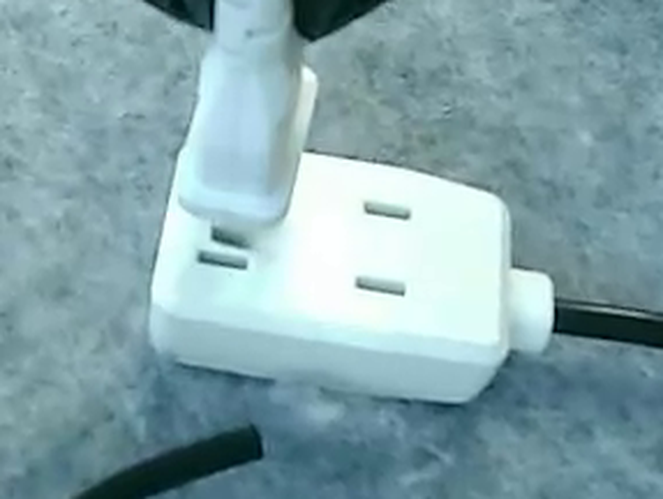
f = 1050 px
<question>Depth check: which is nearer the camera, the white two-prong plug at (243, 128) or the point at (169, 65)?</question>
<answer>white two-prong plug at (243, 128)</answer>
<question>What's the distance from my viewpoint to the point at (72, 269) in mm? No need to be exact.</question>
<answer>159</answer>
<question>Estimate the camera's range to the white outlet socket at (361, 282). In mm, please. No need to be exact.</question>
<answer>149</answer>
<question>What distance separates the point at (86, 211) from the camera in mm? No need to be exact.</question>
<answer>163</answer>
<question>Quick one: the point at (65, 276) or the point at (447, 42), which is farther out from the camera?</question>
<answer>point at (447, 42)</answer>
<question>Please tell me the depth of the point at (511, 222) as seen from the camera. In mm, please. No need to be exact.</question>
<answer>174</answer>
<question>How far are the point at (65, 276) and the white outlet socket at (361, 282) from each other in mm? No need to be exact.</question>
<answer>46</answer>
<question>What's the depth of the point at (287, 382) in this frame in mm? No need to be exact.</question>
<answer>156</answer>
